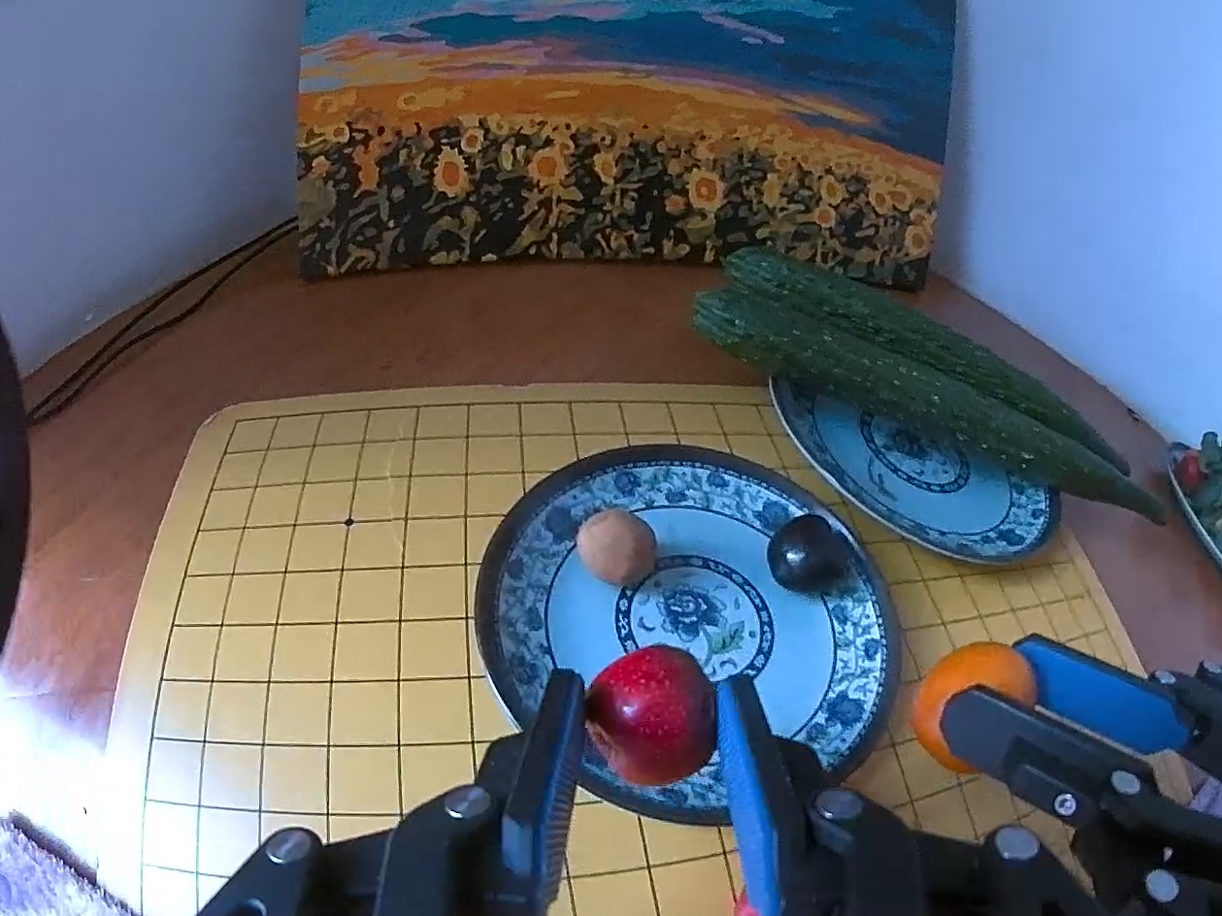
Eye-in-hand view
(1) how wide the dark round fruit at (807,554) is in centimeters? Return JSON.
Solution: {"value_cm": 2.9}
(2) Give an estimate of the distance between the red apple at (650,716) and the dark round fruit at (807,554). I need it in centimeters. Return JSON.
Solution: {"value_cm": 11.0}
